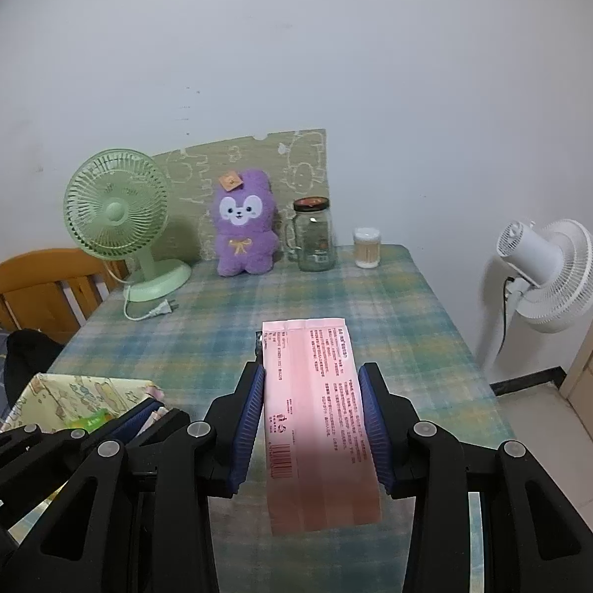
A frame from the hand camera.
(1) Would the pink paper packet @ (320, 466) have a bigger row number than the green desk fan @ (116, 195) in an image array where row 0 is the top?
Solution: Yes.
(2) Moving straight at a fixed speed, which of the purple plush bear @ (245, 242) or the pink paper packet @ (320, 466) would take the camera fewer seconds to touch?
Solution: The pink paper packet.
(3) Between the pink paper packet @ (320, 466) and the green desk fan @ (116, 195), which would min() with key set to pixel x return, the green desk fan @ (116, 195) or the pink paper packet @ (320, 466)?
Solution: The green desk fan.
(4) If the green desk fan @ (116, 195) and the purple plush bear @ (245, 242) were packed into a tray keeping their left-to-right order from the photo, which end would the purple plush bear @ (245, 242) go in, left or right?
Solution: Right.
